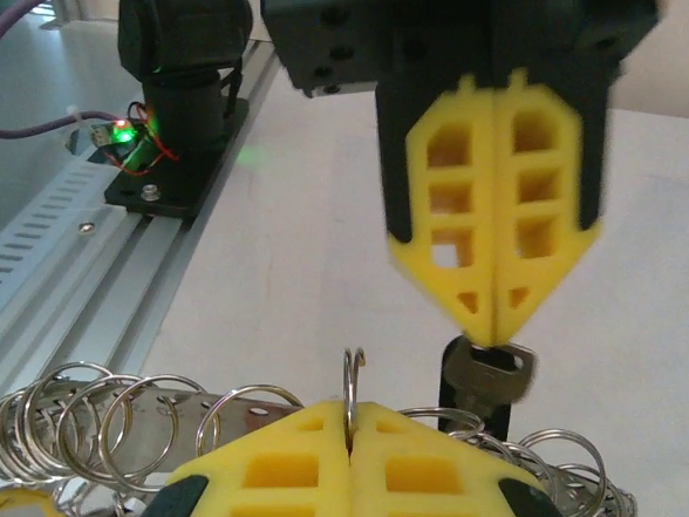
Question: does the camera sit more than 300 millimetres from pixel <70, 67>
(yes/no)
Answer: yes

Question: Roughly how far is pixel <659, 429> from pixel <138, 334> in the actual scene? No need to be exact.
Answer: approximately 294 millimetres

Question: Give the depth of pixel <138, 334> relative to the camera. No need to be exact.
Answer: approximately 259 millimetres

